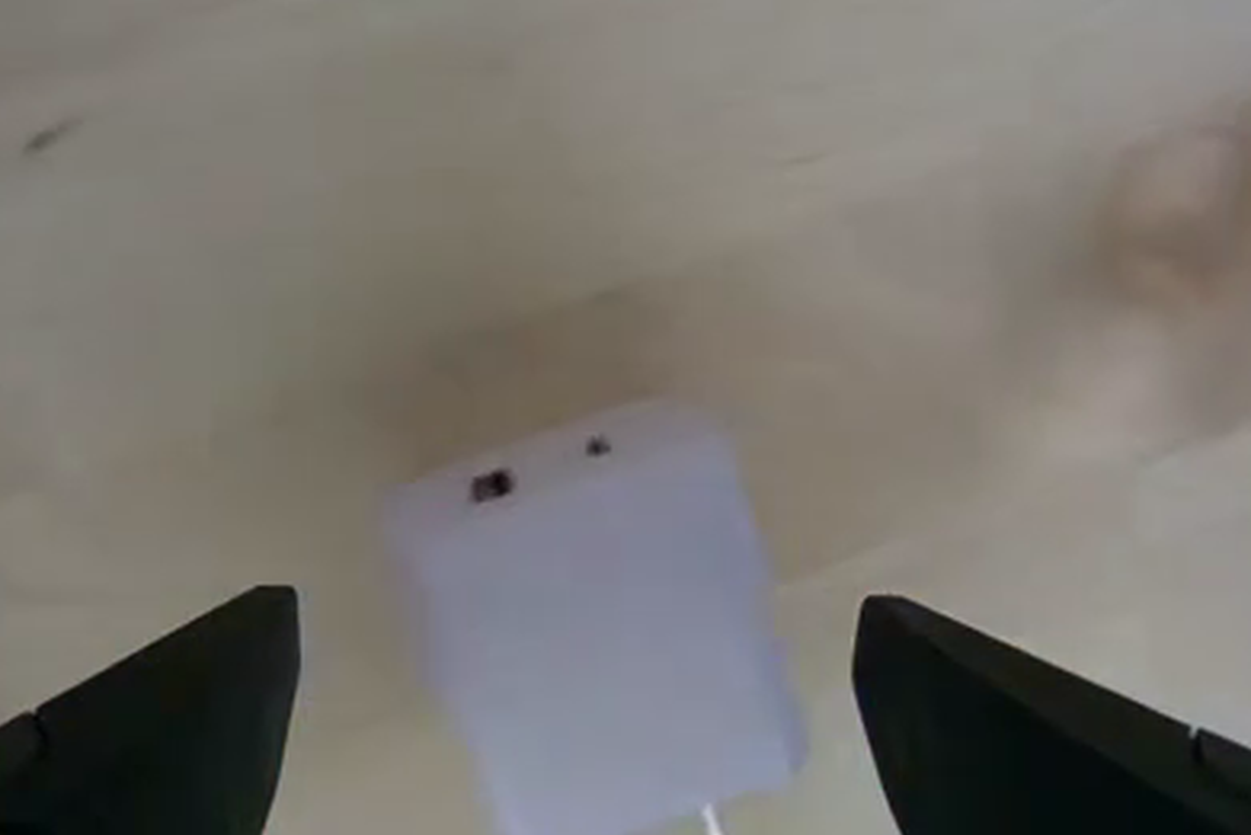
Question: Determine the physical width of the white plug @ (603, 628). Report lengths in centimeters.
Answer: Approximately 4.0 centimeters.

